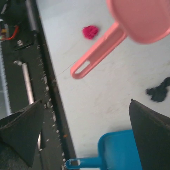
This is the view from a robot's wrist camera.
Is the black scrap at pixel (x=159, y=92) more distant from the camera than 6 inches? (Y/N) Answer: Y.
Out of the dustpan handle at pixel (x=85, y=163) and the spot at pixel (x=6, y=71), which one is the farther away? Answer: The spot at pixel (x=6, y=71).
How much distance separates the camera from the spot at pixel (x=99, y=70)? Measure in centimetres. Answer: 37.3 centimetres.
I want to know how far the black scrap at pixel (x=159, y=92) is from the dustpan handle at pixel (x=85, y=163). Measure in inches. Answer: 8.5 inches.
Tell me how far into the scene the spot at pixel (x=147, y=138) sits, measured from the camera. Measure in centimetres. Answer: 9.8 centimetres.
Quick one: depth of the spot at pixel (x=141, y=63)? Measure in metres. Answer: 0.351 metres.
